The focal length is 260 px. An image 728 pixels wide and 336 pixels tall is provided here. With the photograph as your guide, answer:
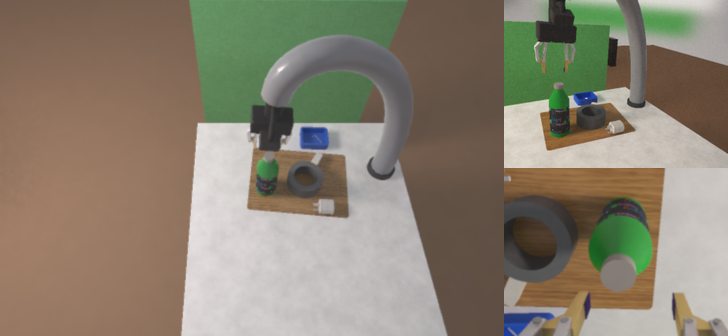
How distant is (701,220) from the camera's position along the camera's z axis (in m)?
0.386

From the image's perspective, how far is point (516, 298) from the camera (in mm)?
425

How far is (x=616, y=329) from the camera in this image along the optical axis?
0.469 metres

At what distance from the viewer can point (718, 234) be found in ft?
1.291

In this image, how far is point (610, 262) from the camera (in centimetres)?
21.8
